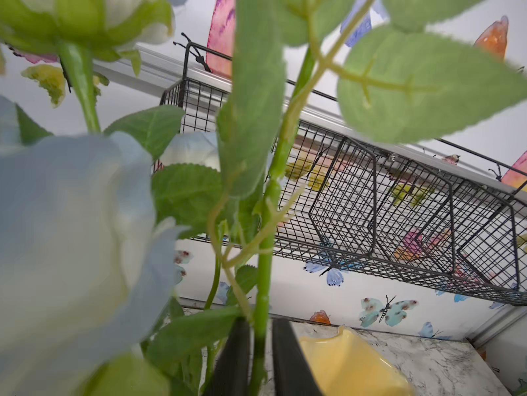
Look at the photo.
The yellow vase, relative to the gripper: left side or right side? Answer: Right
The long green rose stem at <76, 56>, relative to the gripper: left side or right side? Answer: Left
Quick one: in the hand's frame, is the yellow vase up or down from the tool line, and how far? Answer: 168 millimeters down
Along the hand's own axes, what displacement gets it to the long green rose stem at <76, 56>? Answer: 58 millimeters left, 95 millimeters up, 19 millimeters forward
